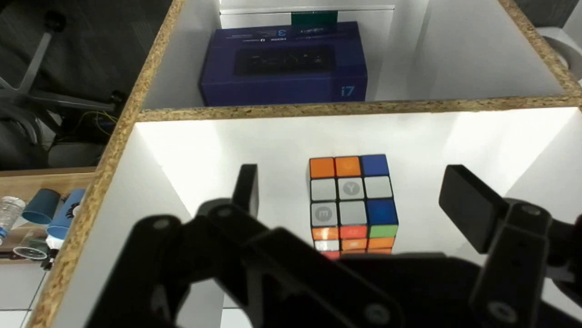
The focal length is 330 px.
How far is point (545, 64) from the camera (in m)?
0.226
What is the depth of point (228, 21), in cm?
40.3
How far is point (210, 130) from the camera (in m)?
0.226
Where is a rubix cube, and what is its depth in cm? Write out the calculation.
Pixel: (354, 217)
Edges: (310, 209), (394, 204)
Span in pixels = sqrt((394 - 310)^2 + (209 - 204)^2) = 84 px
Real span ≈ 5.4 cm
Distance from the camera = focal length * real span / span in pixels = 330 * 5.4 / 84 = 21.2 cm
